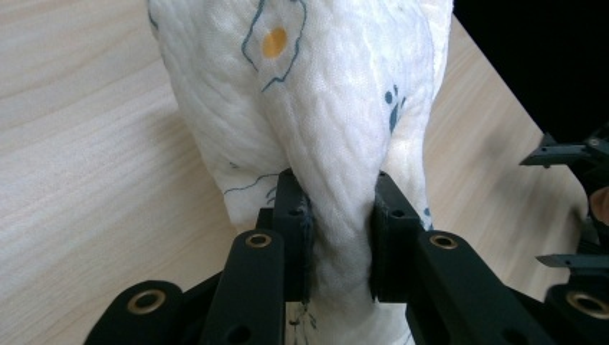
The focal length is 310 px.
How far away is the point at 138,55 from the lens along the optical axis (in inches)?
7.00

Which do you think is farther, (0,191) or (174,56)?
(0,191)

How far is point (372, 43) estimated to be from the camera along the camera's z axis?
8.0 cm

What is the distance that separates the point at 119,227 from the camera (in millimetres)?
150

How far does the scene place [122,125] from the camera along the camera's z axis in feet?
0.538

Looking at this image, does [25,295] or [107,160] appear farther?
[107,160]

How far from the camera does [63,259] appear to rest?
0.452 ft

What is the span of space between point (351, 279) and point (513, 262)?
0.257 metres

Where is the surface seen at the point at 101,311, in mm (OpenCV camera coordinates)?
(-91, 62, 138)

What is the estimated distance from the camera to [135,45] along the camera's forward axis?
179 millimetres

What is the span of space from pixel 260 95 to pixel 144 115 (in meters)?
0.111

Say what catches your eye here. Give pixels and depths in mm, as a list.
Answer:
- white cloth (316, 130): 79 mm

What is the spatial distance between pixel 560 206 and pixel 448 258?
359mm

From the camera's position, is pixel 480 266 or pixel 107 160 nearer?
pixel 480 266

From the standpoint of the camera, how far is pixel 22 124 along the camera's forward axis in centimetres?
14.5

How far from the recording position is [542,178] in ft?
1.077

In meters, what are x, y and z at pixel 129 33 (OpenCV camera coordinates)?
(-0.101, -0.080, 0.179)

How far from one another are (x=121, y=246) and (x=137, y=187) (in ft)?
0.097
